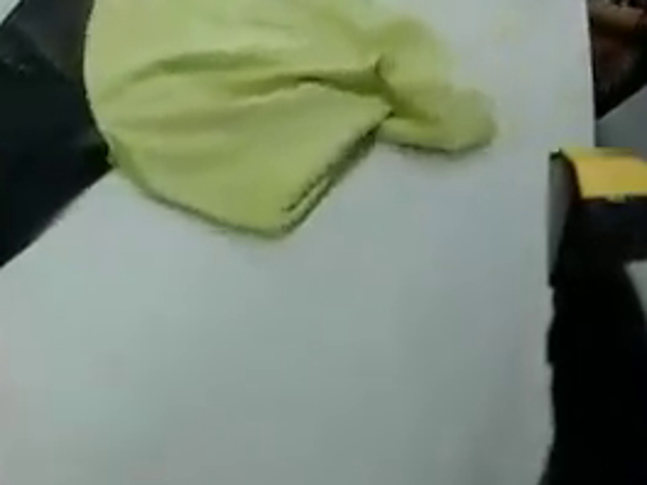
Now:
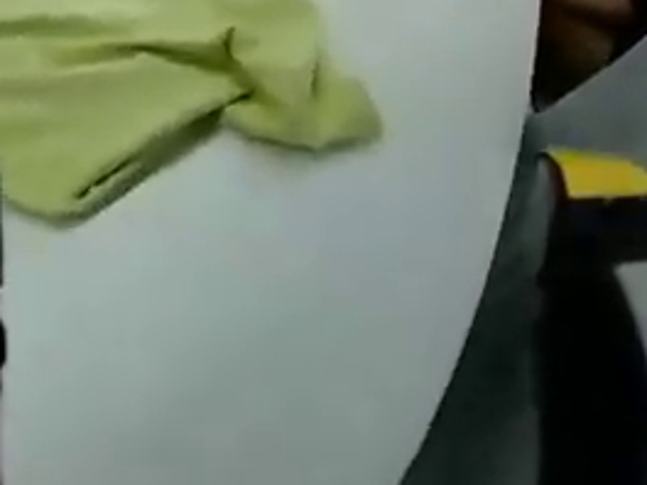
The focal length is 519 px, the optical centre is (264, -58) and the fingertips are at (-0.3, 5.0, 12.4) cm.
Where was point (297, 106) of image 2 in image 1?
[441, 118]
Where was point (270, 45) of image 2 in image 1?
[406, 67]
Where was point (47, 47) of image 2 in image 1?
[219, 81]
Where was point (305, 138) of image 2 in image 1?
[444, 143]
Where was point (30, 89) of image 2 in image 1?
[214, 121]
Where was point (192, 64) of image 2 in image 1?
[349, 89]
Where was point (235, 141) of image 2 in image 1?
[389, 151]
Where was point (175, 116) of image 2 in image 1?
[349, 135]
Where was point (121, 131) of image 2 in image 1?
[310, 151]
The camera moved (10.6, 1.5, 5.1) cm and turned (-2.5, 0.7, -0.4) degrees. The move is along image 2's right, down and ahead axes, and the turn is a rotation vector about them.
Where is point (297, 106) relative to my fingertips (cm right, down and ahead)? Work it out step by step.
In image 1: (441, 118)
Lens distortion: too large to triangulate
Depth by eye: about 31.3 cm
Right of the camera: about 2.1 cm
Down from the camera: about 10.3 cm
From the fingertips = (right, down, depth) - fingertips = (2.1, 10.3, 31.3) - (-0.3, 5.0, 12.4) = (2.4, 5.3, 18.9) cm
If I closed now, would that point be between the fingertips? no
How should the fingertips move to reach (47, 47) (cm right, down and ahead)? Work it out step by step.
In image 1: (219, 81)
Lens distortion: too large to triangulate
Depth by eye: about 32.7 cm
Right of the camera: about -14.8 cm
Down from the camera: about 7.2 cm
From the fingertips = (right, down, depth) - fingertips = (-14.8, 7.2, 32.7) - (-0.3, 5.0, 12.4) = (-14.5, 2.2, 20.3) cm
If I closed now, would that point be between the fingertips? no
